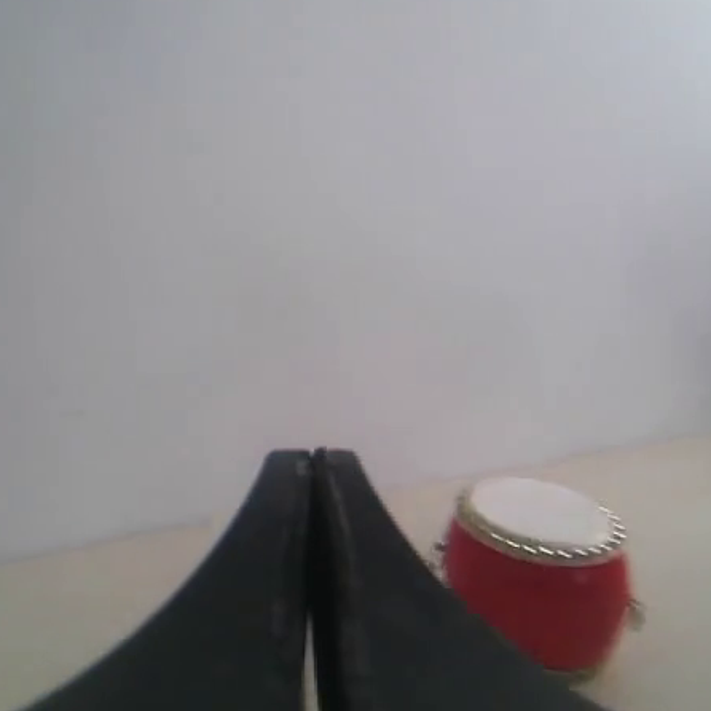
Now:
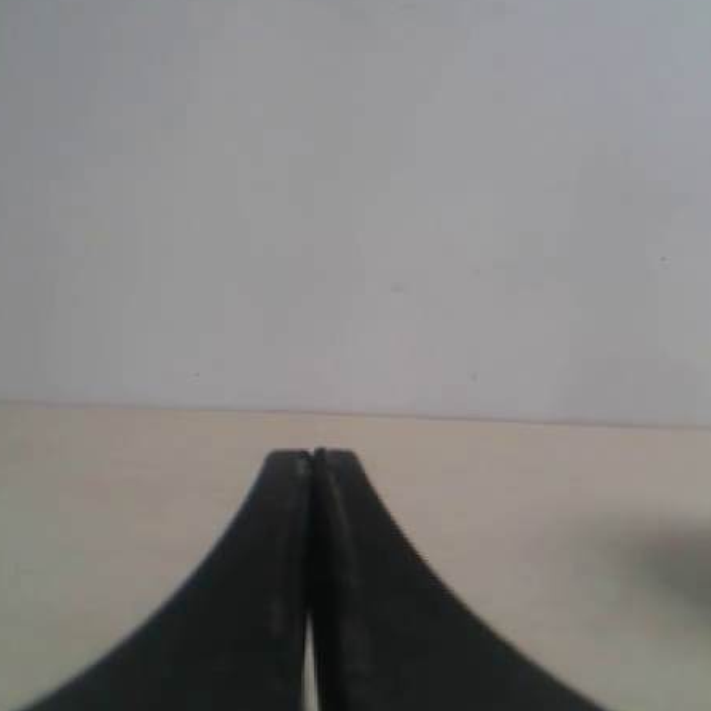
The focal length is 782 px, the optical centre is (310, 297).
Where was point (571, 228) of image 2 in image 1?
[238, 335]
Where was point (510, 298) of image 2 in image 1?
[192, 406]
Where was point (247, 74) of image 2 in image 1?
out of view
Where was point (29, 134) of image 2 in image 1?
out of view
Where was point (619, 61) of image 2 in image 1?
[256, 188]
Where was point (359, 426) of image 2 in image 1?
[55, 559]
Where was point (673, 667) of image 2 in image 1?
out of view
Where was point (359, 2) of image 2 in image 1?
out of view
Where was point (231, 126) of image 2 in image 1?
out of view
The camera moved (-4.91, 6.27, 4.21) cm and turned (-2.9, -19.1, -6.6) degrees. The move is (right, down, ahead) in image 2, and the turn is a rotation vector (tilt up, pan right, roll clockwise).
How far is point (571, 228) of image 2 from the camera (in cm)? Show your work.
In image 1: (238, 335)
Lens distortion: small
With the camera's turn undone = (238, 335) rotated by (2.9, 19.1, 6.6) degrees = (500, 302)
Disparity in y = 302 − 228 = 74 px
Pixels from centre = 302 − 297 = 5 px
Depth = (focal length × move down − pixels from centre × move ahead) / disparity = (782 × 6.27 − 5 × 4.21) / 74 = (4903.14 − 21.05) / 74 = 4882.09 / 74 = 66.0 cm
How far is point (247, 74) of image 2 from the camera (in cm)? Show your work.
In image 1: out of view, so can't triangulate
Depth by eye ≈ 60.0 cm
